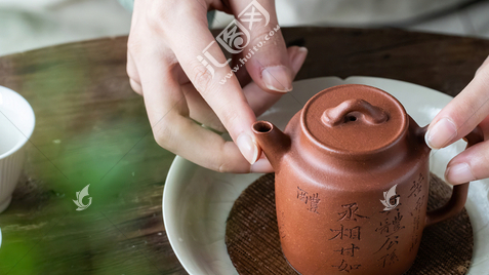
Which is farther out, pixel (462, 1) or pixel (151, 18)?

pixel (462, 1)

What depth would a depth sensor at the camera report for the teapot handle? Measure in m. Roughly is fine. Just the number.

0.54

The clay teapot at (352, 187) is how far from the teapot lid at (354, 119)? Measure in m. Roughly is fine. Just the number.

0.03

How much distance lies between the teapot handle at (456, 191) and pixel (109, 194), point to point? Measure in m. Roughly is fine. Just the number.

0.17

What's the camera depth reading for the teapot lid? Measure in m. Roughly is fine. Just the number.

0.53

How far off is the clay teapot from whoever took this picture? Measure in m. Roughly is fine. Just the number.

0.51

From this vantage point, how far off is pixel (109, 194)? Measure in m. Roughly is fine. Just the number.

0.59

